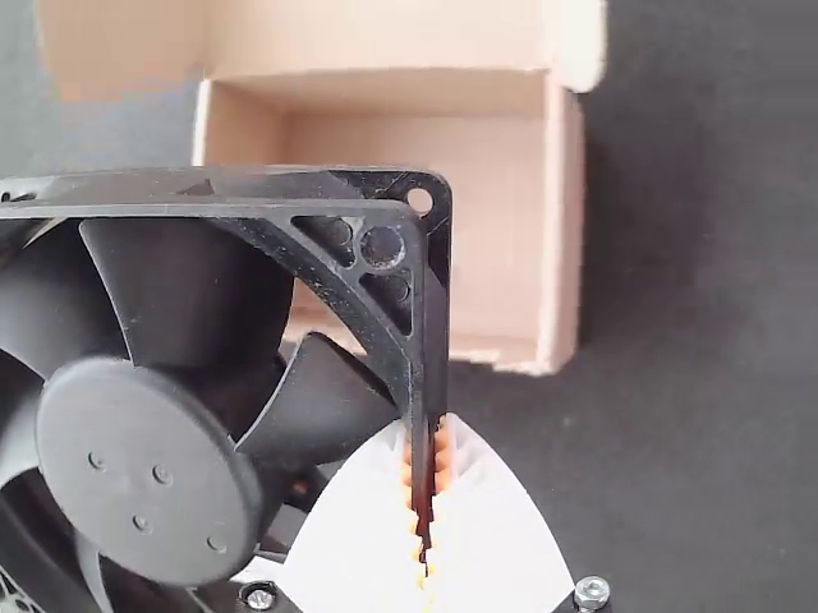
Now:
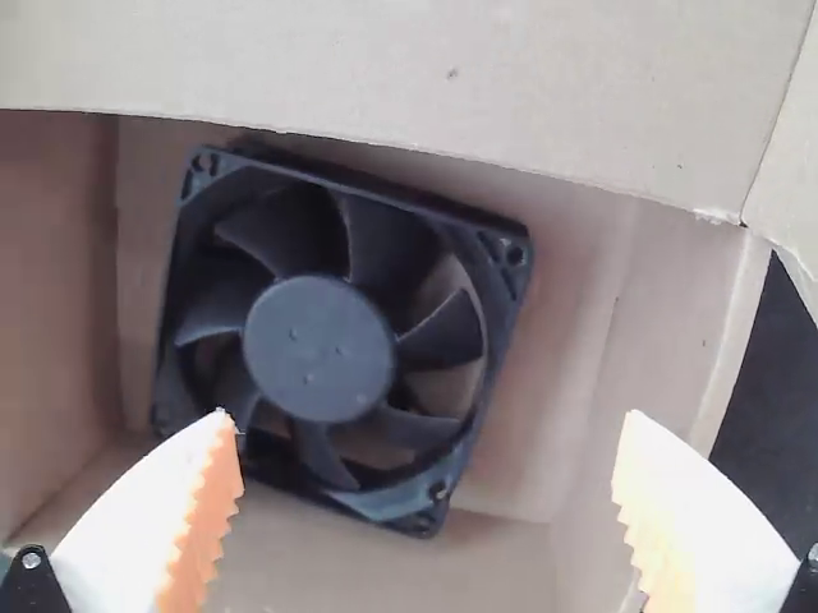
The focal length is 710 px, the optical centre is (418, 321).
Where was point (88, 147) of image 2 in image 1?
[280, 129]
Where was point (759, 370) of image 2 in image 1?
[679, 237]
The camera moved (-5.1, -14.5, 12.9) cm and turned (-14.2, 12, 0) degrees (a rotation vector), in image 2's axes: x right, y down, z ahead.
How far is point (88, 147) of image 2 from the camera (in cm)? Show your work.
Match in image 1: (280, 129)
Lens distortion: too large to triangulate
Estimated depth ≈ 19.3 cm
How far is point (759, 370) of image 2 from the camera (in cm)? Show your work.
Match in image 1: (679, 237)
Lens distortion: too large to triangulate
Estimated depth ≈ 20.8 cm
